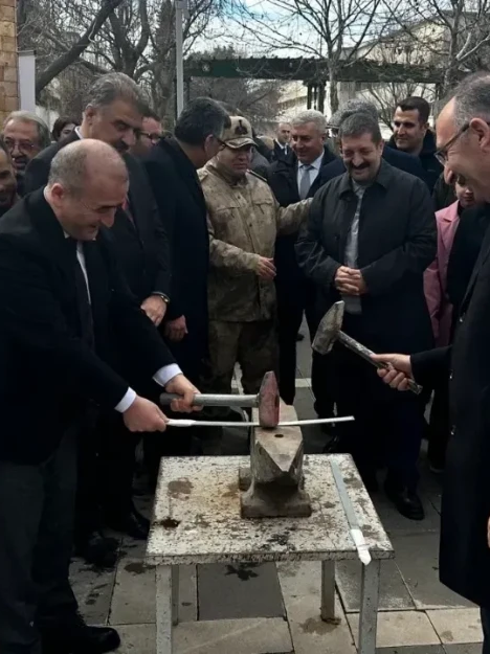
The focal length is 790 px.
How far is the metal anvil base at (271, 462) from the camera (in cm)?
252.3
